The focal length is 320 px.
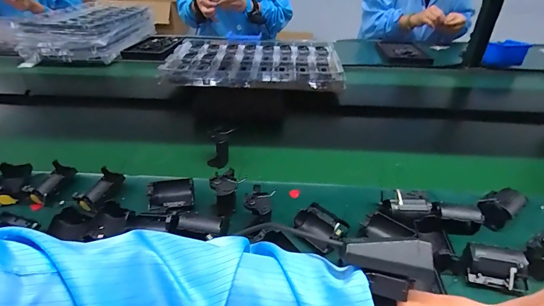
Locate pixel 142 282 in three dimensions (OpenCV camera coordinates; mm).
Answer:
(-95, 95, 233)

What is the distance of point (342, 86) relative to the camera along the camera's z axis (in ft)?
2.804

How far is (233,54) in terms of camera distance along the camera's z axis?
97.8cm

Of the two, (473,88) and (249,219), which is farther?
(473,88)

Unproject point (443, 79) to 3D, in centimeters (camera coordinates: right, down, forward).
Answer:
(55.8, -24.1, 104.0)

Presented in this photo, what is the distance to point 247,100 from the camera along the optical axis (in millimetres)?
808

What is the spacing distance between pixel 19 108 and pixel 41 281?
886 millimetres

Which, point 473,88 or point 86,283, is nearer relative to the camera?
point 86,283

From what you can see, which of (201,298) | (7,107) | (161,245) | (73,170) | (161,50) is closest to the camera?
(201,298)

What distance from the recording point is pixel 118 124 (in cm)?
85.6

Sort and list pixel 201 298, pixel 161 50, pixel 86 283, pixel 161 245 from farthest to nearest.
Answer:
pixel 161 50 → pixel 161 245 → pixel 201 298 → pixel 86 283

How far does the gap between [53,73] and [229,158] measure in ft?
2.609

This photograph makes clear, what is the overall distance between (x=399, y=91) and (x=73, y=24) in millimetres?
1088

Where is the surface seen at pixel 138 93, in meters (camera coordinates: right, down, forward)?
(-0.379, -0.169, 0.903)

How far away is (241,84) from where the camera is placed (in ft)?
2.738

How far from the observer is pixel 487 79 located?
105.6 centimetres

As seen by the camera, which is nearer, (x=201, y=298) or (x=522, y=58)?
(x=201, y=298)

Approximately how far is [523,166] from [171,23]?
1.862 meters

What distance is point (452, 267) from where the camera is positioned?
1.433 ft

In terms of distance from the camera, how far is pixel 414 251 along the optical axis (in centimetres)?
25.8

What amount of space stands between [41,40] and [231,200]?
1023mm

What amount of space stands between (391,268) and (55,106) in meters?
0.933

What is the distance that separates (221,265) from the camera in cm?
25.9
